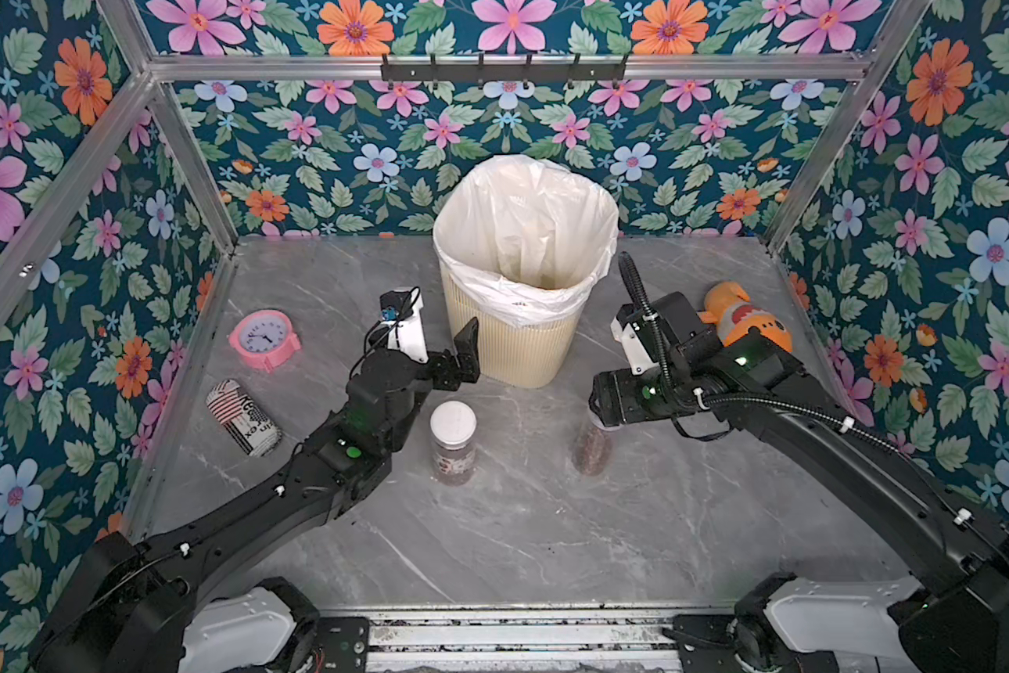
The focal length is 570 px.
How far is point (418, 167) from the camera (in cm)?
112.7
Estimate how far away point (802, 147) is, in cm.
109.1
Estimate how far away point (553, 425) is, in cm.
96.4
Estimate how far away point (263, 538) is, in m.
0.496
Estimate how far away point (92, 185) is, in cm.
83.6
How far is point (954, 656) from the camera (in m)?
0.422
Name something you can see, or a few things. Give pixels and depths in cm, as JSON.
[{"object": "black hook rail", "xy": [433, 71], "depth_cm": 93.8}, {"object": "white plastic bin liner", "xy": [533, 238], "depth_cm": 98.7}]
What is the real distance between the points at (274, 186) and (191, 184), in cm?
15.3
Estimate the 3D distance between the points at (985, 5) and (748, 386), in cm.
67.7
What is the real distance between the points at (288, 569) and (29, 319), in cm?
48.0
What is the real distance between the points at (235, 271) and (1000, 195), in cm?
126.5
